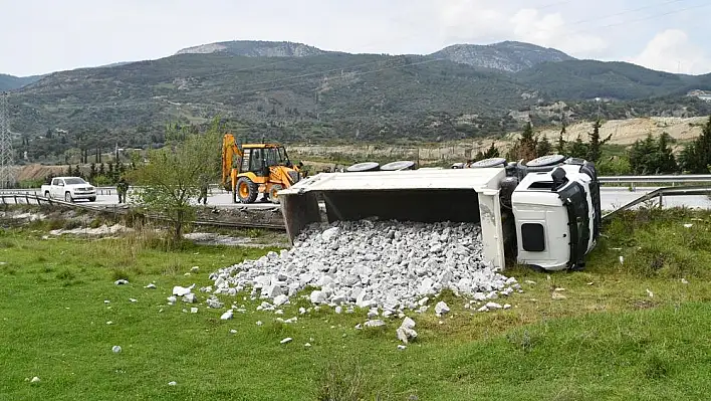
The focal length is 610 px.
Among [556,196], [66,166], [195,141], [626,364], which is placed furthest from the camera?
[66,166]

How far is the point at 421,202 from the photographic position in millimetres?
15766

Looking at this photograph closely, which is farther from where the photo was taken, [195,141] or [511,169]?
[195,141]

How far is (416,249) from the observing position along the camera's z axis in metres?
12.4

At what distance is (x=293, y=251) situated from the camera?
1355cm

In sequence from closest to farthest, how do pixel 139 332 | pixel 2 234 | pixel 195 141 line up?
pixel 139 332 → pixel 195 141 → pixel 2 234

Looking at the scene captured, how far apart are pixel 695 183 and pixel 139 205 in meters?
18.3

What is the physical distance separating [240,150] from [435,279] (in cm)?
1601

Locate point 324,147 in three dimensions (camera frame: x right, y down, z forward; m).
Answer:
(-3.47, -6.03, 69.38)

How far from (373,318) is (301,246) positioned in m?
5.05

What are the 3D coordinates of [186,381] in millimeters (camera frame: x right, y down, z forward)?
(-1794, 1916, 6492)

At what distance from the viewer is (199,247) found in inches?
718

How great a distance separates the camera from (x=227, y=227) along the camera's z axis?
69.9 ft

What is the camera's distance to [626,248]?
13.2 meters

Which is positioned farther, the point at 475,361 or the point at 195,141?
the point at 195,141

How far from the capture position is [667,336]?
648cm

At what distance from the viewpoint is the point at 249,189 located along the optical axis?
80.9 feet

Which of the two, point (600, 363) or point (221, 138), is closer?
point (600, 363)

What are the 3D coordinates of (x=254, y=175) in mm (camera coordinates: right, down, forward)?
(-4048, -1007, 24562)

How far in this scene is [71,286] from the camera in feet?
36.3

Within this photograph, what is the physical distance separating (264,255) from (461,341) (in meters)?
7.97

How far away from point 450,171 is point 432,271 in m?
3.30

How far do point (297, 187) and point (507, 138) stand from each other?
53.0m
